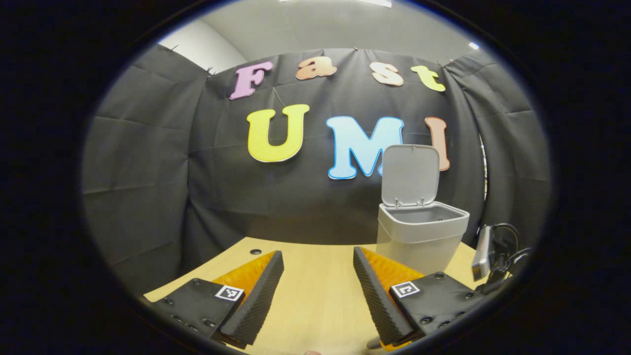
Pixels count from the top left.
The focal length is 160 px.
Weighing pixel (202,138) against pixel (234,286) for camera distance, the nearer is pixel (234,286).
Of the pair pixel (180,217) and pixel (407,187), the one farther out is pixel (180,217).
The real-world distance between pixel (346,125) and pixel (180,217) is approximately 125.6 cm.
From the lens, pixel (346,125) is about 75.5 cm away.
